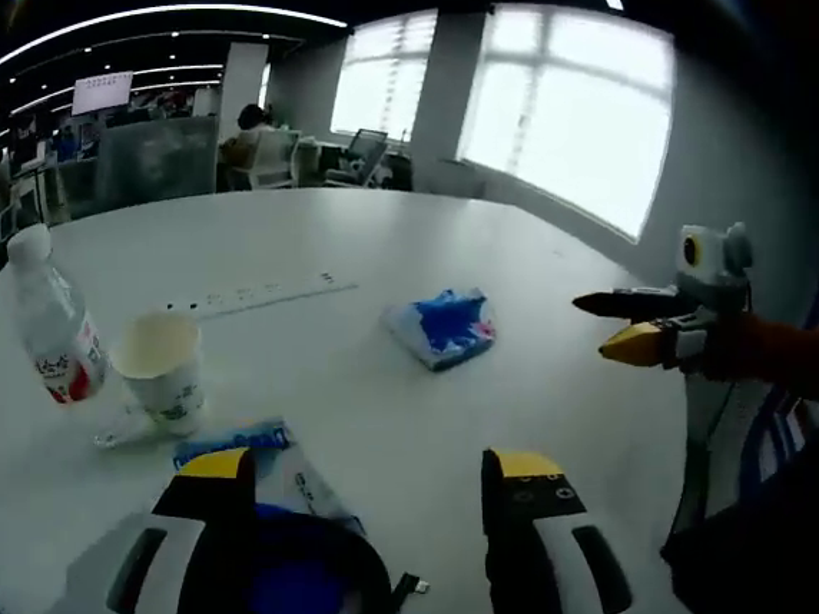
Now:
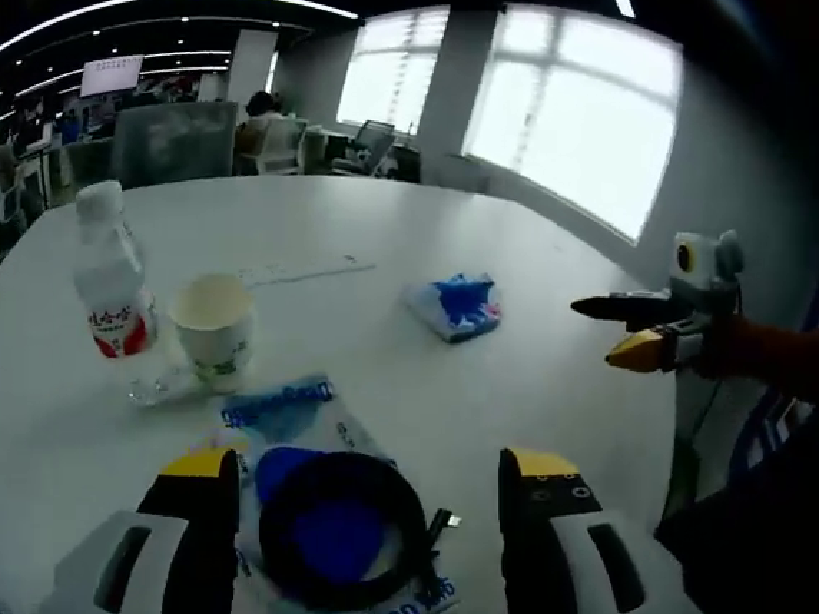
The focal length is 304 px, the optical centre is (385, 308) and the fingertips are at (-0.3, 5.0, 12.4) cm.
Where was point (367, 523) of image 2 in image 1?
[325, 588]
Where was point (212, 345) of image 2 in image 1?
[154, 392]
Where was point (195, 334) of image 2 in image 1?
[134, 381]
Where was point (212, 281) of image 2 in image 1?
[157, 321]
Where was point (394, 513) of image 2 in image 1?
[352, 574]
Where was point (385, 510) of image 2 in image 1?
[346, 576]
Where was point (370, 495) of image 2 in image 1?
[325, 556]
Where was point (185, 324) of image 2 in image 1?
[123, 372]
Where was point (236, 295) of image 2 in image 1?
[182, 336]
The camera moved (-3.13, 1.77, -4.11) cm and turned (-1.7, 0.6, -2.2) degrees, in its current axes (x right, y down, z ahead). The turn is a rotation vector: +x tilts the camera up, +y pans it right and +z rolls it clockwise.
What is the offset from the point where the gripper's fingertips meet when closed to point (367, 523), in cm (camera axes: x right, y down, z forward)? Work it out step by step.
Match in image 1: (325, 588)
Lens distortion: too large to triangulate
Depth ≈ 17.1 cm
Right of the camera ≈ -1.2 cm
Down from the camera ≈ 14.8 cm
Offset = (right, down, depth) − fingertips = (-1.2, 14.8, 17.1) − (-0.3, 5.0, 12.4) = (-0.9, 9.8, 4.7) cm
If I closed now, would that point be between the fingertips? no
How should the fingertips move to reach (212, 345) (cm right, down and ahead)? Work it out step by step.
Match in image 1: (154, 392)
Lens distortion: too large to triangulate
Depth ≈ 19.3 cm
Right of the camera ≈ -12.4 cm
Down from the camera ≈ 2.7 cm
Offset = (right, down, depth) − fingertips = (-12.4, 2.7, 19.3) − (-0.3, 5.0, 12.4) = (-12.1, -2.3, 6.9) cm
If I closed now, would that point be between the fingertips? no
